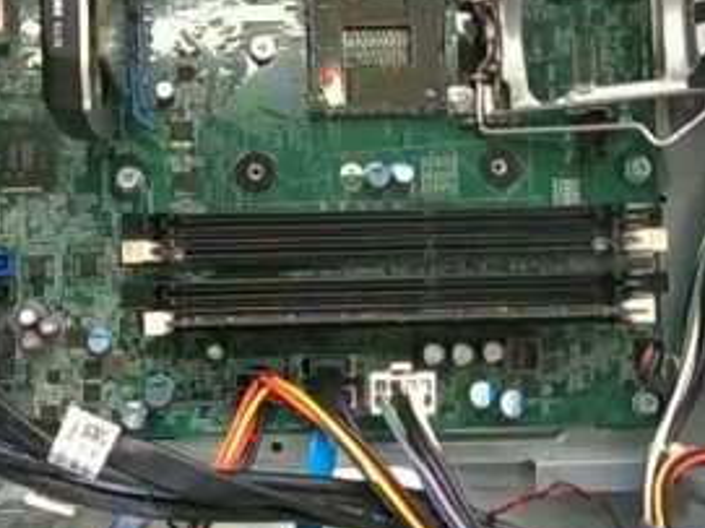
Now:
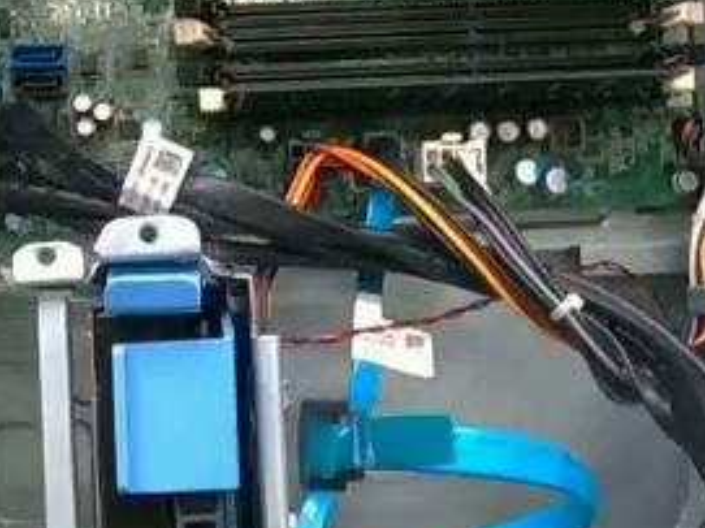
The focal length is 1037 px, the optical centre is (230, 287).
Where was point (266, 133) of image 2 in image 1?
[214, 351]
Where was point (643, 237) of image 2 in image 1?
[601, 454]
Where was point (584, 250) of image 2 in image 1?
[538, 467]
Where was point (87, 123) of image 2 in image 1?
[32, 336]
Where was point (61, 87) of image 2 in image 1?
[7, 295]
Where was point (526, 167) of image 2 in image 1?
[480, 390]
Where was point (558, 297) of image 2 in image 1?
out of view
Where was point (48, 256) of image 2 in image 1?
out of view
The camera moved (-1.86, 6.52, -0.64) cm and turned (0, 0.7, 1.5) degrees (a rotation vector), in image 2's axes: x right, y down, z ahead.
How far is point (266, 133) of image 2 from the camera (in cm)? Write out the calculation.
In image 1: (214, 351)
Lens distortion: small
Corrected for the turn = (214, 351) rotated by (0, -0.7, -1.5) degrees = (203, 352)
Disparity in y = 352 - 133 = 219 px
Pixels from centre = 352 - 287 = 65 px
Depth = (focal length × move down - pixels from centre × move ahead) / disparity = (1037 × 6.52 - 65 × (-0.64)) / 219 = (6761.24 - (-41.6)) / 219 = 6802.84 / 219 = 31.1 cm
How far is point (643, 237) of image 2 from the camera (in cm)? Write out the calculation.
In image 1: (601, 454)
Lens distortion: small
Corrected for the turn = (601, 454) rotated by (0, -0.7, -1.5) degrees = (591, 444)
Disparity in y = 444 - 237 = 207 px
Pixels from centre = 444 - 287 = 157 px
Depth = (focal length × move down - pixels from centre × move ahead) / disparity = (1037 × 6.52 - 157 × (-0.64)) / 207 = (6761.24 - (-100.48)) / 207 = 6861.72 / 207 = 33.1 cm
